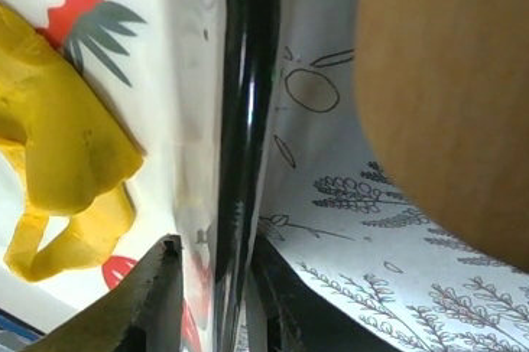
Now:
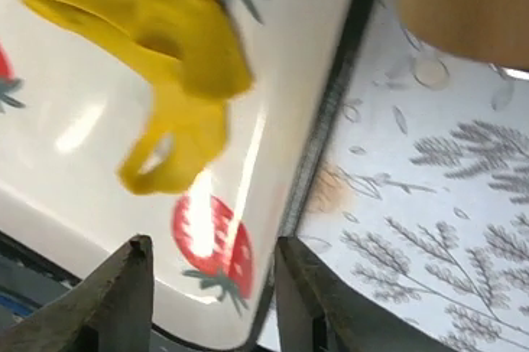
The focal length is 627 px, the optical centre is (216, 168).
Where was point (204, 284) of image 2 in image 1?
hidden
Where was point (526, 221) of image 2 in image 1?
[484, 285]
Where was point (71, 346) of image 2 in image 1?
on the gripper
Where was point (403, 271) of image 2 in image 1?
hidden
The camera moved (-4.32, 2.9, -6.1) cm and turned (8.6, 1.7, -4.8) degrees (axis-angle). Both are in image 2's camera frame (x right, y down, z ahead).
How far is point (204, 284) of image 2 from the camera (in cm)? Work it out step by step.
Match in image 1: hidden, so can't triangulate
Depth ≈ 28.3 cm
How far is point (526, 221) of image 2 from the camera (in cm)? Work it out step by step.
Match in image 1: (484, 285)
Lens distortion: small
With the camera's turn undone = (484, 285) rotated by (-8.6, -1.7, 4.8) degrees = (458, 406)
Parallax in y = 406 − 221 = 185 px
Pixels from centre = 406 − 168 = 238 px
Depth = (focal length × move down − pixels from centre × move ahead) ÷ parallax = (627 × 2.9 − 238 × (-6.1)) ÷ 185 = (1818.3 − (-1451.8)) ÷ 185 = 3270.1 ÷ 185 = 17.7 cm
